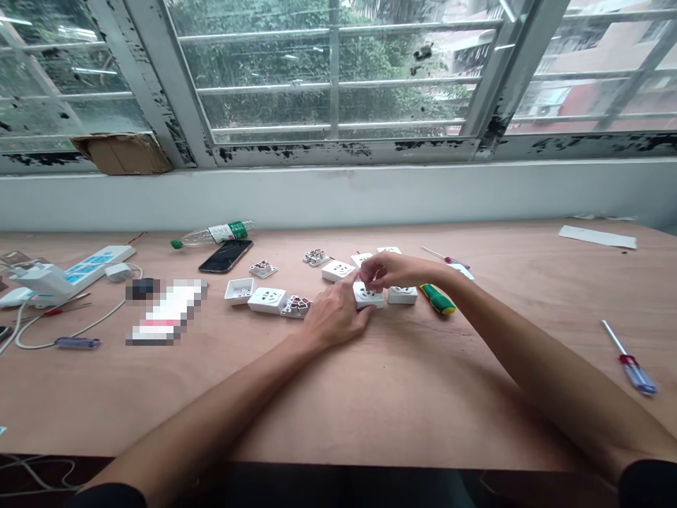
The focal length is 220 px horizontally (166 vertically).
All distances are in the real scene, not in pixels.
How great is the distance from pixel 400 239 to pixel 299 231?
0.30 meters

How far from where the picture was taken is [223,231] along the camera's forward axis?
1.925 feet

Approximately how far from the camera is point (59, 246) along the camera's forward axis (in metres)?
0.61

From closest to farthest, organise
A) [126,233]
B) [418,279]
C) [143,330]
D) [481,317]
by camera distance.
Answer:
[481,317]
[418,279]
[143,330]
[126,233]

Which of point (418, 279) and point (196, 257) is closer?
point (418, 279)

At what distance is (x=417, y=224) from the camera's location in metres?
0.73

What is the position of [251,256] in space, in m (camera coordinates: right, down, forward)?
(-0.221, 0.008, 0.546)

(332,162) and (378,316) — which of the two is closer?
(378,316)

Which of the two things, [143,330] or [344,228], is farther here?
[344,228]

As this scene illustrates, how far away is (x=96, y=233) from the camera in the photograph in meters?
0.69

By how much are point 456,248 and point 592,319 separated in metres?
0.27

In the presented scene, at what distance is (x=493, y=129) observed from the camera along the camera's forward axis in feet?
1.95

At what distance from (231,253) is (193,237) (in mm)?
124

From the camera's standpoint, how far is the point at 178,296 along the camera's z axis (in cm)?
38.7

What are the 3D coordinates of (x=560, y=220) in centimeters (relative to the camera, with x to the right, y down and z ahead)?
(66.9, -13.7, 73.3)

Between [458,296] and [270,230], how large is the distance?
583 mm

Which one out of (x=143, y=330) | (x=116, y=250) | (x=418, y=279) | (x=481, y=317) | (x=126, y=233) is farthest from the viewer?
(x=126, y=233)

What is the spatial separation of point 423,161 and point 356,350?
66.0 centimetres

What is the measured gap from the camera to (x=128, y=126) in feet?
1.83

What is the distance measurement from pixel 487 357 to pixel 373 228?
488mm

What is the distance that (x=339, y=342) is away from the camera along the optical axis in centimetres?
32.2

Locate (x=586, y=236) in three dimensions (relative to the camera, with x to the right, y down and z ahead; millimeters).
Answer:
(640, -61, 631)

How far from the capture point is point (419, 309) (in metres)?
0.40
